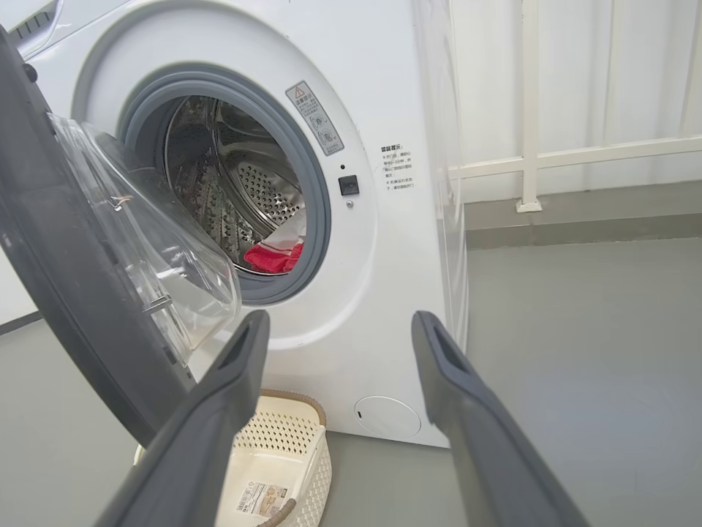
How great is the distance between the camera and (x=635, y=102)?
3.041 feet

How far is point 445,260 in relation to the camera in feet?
1.349

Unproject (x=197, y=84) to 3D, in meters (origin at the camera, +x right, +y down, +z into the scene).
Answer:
(-0.170, -0.199, 0.378)

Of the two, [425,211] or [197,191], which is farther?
[197,191]

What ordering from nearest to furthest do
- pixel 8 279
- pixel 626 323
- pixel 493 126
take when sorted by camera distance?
pixel 626 323
pixel 493 126
pixel 8 279

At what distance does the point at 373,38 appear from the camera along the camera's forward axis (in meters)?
0.303

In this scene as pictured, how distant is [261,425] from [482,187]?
0.886 metres

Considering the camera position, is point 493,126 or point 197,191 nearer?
point 197,191

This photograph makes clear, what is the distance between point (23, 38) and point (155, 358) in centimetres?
48.6

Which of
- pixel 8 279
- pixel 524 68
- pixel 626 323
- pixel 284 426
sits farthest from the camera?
pixel 8 279

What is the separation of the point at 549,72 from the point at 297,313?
918 mm

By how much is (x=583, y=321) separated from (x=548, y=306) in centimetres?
8.1

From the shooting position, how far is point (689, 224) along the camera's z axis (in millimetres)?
990

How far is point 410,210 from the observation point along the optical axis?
36.9 centimetres

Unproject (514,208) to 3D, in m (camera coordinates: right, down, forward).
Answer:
(0.480, -0.160, 1.069)

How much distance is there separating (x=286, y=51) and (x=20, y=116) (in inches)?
9.26

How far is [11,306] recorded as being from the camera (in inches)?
50.79

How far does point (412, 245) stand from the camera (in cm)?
38.8

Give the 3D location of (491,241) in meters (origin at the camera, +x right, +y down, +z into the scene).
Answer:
(0.404, -0.064, 1.049)

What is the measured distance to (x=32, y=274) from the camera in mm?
159

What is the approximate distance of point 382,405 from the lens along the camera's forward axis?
53.1cm

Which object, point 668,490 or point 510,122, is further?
point 510,122

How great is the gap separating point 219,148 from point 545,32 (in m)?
0.849
